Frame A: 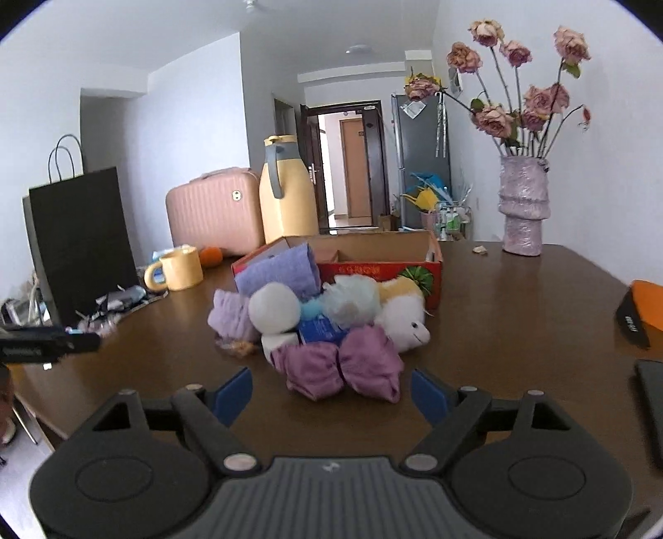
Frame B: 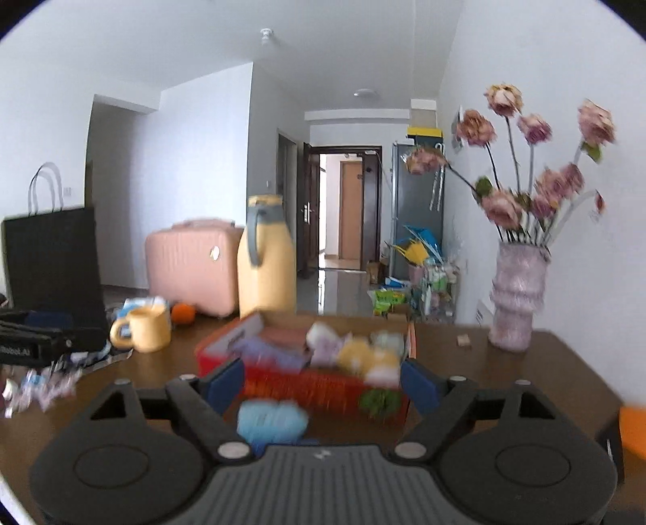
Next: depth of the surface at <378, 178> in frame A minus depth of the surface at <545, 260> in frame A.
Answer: approximately 160.1 in
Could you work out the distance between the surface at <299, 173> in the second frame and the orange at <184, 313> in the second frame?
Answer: approximately 158.9 in
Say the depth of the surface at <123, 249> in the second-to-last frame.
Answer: approximately 25.5 in
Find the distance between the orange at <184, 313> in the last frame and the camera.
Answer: approximately 27.9 in
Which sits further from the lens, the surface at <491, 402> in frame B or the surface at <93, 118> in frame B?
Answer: the surface at <93, 118> in frame B
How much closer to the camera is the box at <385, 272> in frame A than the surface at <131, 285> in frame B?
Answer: 123.2 in
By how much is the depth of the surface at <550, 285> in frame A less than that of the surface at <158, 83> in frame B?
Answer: 83.1 in
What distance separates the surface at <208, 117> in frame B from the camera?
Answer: approximately 108.4 in
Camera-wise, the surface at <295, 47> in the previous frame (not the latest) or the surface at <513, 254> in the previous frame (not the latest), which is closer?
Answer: the surface at <513, 254> in the previous frame (not the latest)
